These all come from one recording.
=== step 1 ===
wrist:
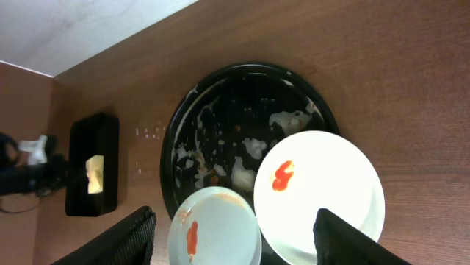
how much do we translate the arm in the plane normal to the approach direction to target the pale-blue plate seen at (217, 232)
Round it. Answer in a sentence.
Shift 0.03m to the left and 0.27m down.
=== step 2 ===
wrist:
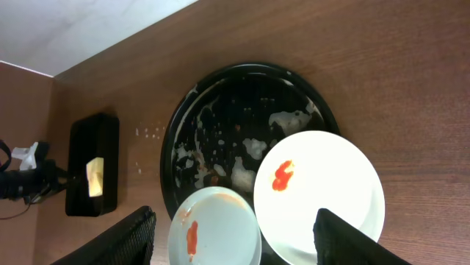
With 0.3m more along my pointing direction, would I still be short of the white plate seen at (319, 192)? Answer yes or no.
No.
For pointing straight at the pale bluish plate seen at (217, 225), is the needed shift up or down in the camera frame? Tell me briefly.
Direction: down.
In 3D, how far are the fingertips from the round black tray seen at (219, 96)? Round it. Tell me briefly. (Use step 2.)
0.40m, roughly.
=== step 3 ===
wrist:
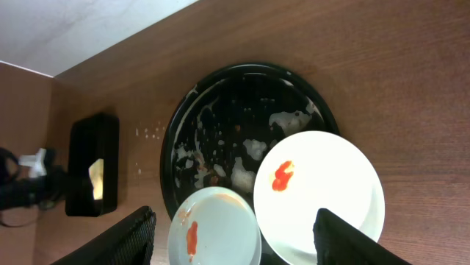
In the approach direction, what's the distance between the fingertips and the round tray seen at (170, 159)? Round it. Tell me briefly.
0.38m.
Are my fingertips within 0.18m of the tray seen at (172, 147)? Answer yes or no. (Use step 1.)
No.
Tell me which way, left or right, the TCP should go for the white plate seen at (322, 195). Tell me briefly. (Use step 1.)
Hmm, right.
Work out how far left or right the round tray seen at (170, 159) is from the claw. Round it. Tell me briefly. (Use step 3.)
0.14m to the left, approximately.
